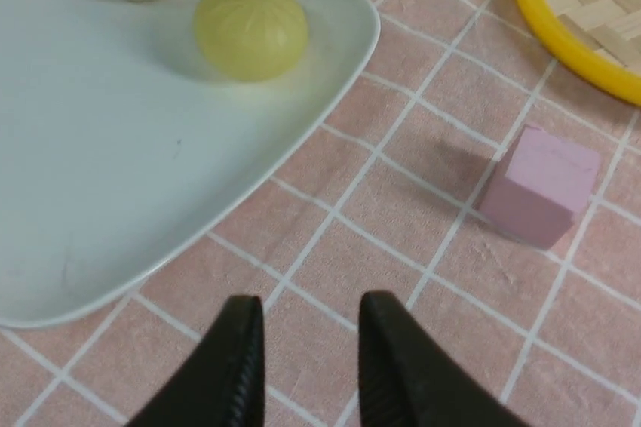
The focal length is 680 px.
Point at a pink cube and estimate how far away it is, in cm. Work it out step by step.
Pixel: (547, 169)
Edge pixels: (517, 237), (564, 139)
Span in pixels = √((564 − 517)² + (237 − 139)²) = 109 px
Real span ≈ 4.7 cm
Depth = focal length × real span ÷ span in pixels = 680 × 4.7 ÷ 109 = 29.3 cm
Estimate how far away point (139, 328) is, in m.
0.27
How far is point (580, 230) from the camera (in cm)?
30.9
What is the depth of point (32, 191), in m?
0.29
